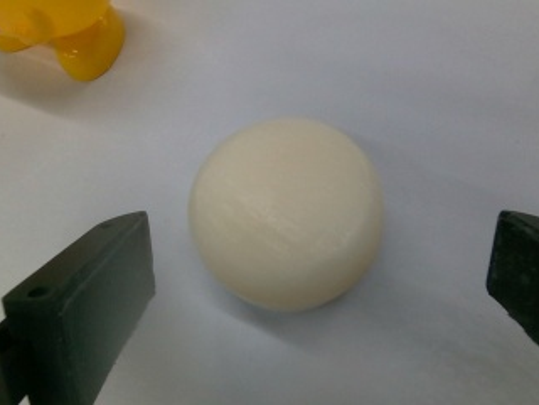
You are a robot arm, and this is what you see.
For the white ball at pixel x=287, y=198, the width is 63 mm.
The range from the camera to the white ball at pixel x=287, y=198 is 118 mm.
